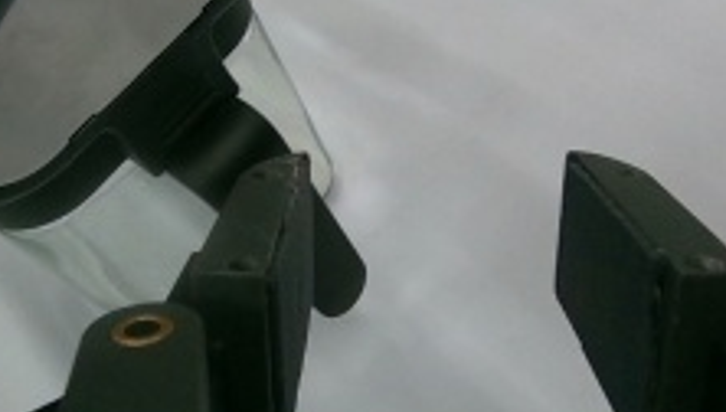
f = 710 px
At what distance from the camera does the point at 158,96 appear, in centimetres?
About 11.7 centimetres.

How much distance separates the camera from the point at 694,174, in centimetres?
Its depth is about 17.7 centimetres.

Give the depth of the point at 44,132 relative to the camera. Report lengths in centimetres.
Approximately 10.1 centimetres.

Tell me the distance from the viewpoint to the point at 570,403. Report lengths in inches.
Roughly 6.2 inches from the viewpoint.

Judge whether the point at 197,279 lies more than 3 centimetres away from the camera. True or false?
true

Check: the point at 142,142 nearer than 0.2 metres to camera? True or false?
true

